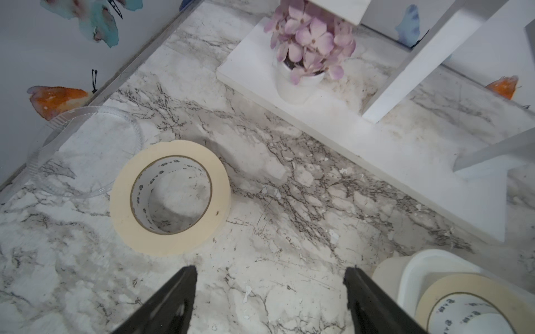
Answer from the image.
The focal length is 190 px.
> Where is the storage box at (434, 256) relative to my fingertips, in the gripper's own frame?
In the end effector's own frame, reaching the storage box at (434, 256) takes a move of 16.1 centimeters to the right, 6.5 centimeters down and 6.6 centimeters forward.
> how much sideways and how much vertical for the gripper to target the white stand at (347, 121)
Depth aside, aligning with the white stand at (347, 121) needs a move of 11.7 centimeters to the right and 2.1 centimeters up.
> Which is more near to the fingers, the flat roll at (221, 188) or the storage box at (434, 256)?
Between the flat roll at (221, 188) and the storage box at (434, 256), my fingertips are closest to the flat roll.
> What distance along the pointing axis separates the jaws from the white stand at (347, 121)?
The forward offset of the white stand at (347, 121) from the gripper's fingertips along the gripper's axis is 22.3 centimeters.
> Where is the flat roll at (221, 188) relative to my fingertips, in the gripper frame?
Using the gripper's own axes, the move from the fingertips to the flat roll at (221, 188) is 5.3 centimeters to the left, 2.2 centimeters down and 11.3 centimeters forward.
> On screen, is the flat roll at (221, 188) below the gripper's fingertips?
No.
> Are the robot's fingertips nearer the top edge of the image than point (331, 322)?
Yes.
